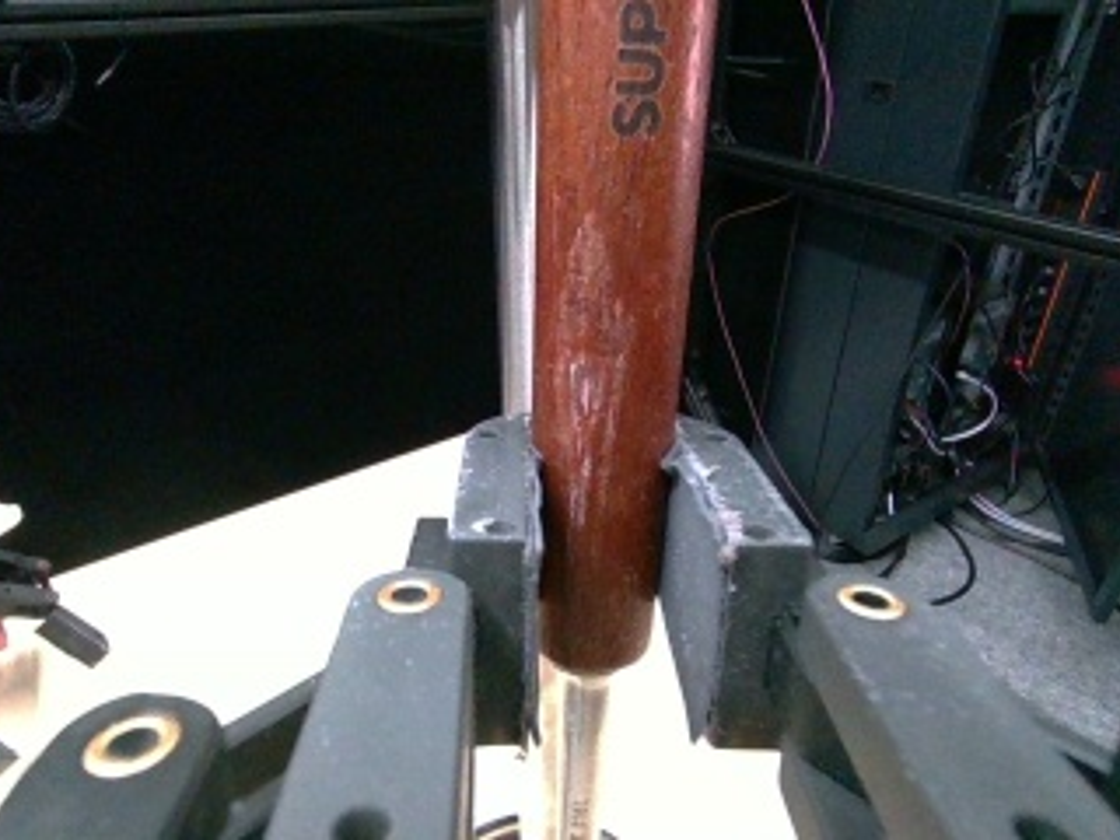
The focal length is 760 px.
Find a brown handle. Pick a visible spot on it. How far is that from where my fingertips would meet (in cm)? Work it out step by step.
Where the fingertips would meet: at (580, 464), depth: about 11.2 cm
Brown handle: at (628, 47), depth: about 7.5 cm
Forward = object depth - fingertip depth = 7.5 - 11.2 = -3.7 cm
Right of the fingertips: about 0.2 cm
Down from the fingertips: about -4.3 cm
Total distance = sqrt(forward^2 + right^2 + down^2) = sqrt((-3.7)^2 + 0.2^2 + (-4.3)^2) = 5.7 cm
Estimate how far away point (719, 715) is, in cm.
7.7
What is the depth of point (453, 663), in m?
0.06
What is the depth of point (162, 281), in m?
1.04
